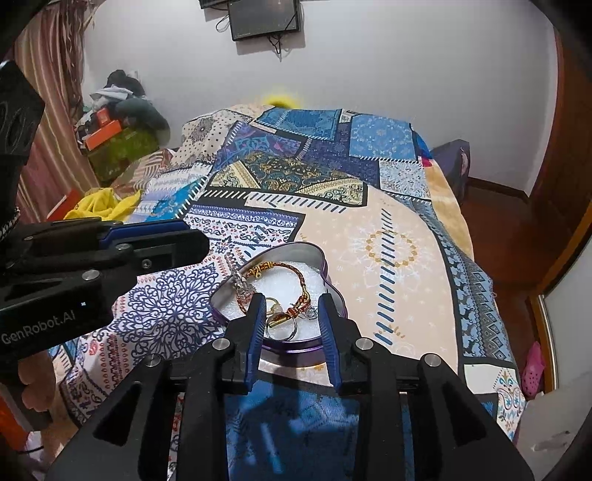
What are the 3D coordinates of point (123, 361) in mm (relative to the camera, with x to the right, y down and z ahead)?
(-149, 106, 147)

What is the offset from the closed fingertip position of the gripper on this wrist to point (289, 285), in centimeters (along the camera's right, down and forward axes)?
(0.0, -0.4, 5.2)

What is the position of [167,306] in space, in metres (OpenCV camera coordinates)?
(-0.123, 0.063, 0.204)

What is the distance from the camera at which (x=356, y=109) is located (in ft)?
3.855

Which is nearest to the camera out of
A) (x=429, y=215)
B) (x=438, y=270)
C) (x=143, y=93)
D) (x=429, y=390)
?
(x=429, y=390)

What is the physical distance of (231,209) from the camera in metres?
0.306

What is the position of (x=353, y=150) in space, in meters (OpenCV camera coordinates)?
(0.183, -0.265, 0.585)

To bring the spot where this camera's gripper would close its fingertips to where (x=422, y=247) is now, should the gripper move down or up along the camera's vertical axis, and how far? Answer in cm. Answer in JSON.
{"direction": "up", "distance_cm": 3.3}

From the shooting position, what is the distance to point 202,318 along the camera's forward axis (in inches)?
7.58

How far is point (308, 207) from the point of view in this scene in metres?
0.291

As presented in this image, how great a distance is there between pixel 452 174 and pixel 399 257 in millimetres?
1223

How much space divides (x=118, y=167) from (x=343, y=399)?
5.844 ft

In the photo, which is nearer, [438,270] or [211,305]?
[211,305]

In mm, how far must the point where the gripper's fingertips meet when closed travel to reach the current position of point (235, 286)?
67

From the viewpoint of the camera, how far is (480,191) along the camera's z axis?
1.251 meters

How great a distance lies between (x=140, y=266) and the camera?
0.086 metres

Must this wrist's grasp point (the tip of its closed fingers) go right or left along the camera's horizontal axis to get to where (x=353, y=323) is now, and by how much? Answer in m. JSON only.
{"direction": "right", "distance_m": 0.028}

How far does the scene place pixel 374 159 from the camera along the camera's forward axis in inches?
21.76

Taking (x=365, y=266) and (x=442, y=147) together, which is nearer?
(x=365, y=266)

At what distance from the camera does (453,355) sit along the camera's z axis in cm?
12.3

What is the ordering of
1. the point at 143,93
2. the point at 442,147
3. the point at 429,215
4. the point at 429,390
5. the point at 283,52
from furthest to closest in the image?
the point at 143,93 → the point at 442,147 → the point at 283,52 → the point at 429,215 → the point at 429,390

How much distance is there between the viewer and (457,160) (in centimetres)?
97.4

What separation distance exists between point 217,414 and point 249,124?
71.2 centimetres

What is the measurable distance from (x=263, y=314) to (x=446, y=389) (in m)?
0.087

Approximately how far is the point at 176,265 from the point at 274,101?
1456 mm

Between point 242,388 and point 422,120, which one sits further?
point 422,120

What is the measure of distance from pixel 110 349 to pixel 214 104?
1.598 m
